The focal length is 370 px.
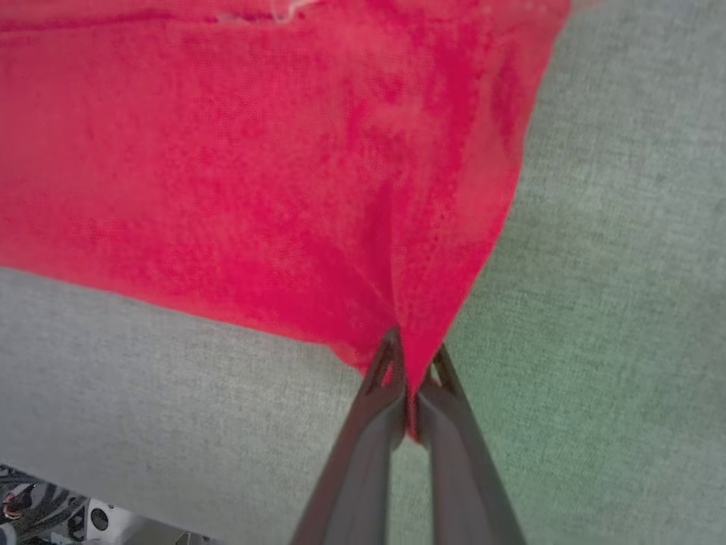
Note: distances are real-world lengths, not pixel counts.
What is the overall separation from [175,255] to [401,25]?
0.094 metres

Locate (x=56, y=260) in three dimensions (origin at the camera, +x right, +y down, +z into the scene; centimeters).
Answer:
(-10.2, -0.4, 13.3)

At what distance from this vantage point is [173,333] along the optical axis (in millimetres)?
133

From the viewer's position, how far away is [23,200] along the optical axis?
0.427 ft

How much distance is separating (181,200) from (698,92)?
15.1 centimetres

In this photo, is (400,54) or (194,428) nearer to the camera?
(400,54)

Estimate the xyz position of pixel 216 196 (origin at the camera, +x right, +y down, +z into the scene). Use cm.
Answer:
(-4.3, -2.3, 11.7)

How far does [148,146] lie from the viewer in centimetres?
11.8

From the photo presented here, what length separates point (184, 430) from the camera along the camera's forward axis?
5.51 inches

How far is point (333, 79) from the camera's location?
0.104 metres

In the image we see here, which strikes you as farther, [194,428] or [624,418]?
[194,428]

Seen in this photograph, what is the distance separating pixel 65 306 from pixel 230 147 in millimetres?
87

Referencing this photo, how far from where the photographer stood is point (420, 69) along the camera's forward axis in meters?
0.099

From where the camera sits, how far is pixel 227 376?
0.132 m

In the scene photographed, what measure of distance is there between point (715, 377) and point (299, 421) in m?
0.131

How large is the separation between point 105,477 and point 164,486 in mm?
26

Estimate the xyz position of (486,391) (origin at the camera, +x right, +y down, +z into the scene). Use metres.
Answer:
(0.039, 0.038, 0.114)

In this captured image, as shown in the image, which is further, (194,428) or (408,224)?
(194,428)

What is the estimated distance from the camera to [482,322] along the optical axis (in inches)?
4.35

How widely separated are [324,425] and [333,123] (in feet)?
0.314

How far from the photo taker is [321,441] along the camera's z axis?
12.9 cm
